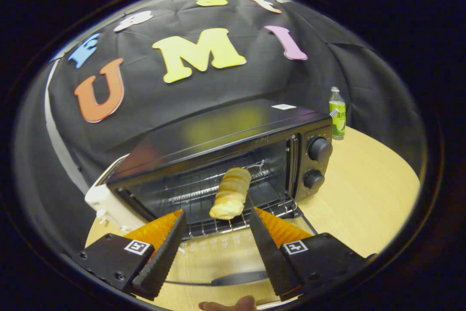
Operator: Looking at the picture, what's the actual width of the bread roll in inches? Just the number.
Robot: 1.6
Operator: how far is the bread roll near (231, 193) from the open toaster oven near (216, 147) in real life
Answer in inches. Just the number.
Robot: 3.3
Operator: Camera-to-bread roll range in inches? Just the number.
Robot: 7.0
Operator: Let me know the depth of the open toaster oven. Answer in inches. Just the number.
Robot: 5.2
